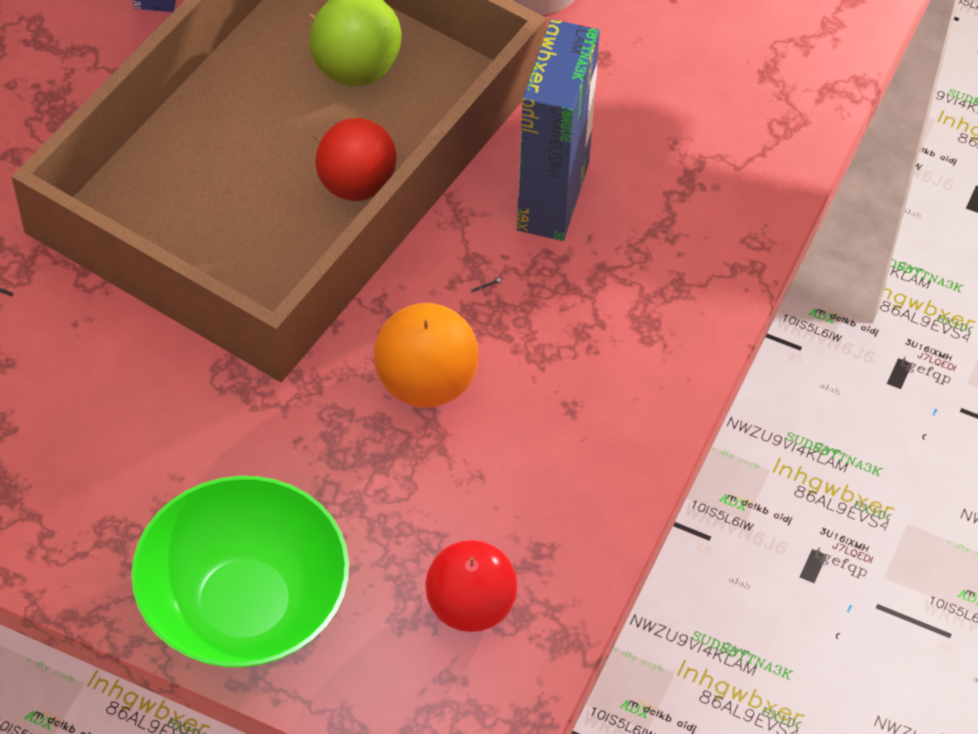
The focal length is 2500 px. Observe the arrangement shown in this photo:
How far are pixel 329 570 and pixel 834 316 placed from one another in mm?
1088

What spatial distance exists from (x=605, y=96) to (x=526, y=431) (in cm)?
34.5

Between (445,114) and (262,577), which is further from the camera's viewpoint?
(445,114)

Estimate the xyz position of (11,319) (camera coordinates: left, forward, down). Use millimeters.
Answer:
(382, 1994, -38)

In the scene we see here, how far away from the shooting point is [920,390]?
2731 millimetres

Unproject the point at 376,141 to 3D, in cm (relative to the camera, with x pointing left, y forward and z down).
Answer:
(9.1, 201.7, -18.2)

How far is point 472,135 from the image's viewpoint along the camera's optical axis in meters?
2.064

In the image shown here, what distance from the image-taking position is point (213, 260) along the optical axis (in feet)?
6.645

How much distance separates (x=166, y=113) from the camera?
6.920 feet

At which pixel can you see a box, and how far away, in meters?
(557, 129), 1.929 meters

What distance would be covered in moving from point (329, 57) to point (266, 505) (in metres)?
0.419

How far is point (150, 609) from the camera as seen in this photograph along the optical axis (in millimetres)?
1812

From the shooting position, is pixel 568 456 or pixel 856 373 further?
pixel 856 373

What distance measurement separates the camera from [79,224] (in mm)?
1970

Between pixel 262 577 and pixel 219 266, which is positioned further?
pixel 219 266

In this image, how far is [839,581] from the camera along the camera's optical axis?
2.598 metres

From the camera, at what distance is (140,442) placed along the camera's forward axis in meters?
1.932

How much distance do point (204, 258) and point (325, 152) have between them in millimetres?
131
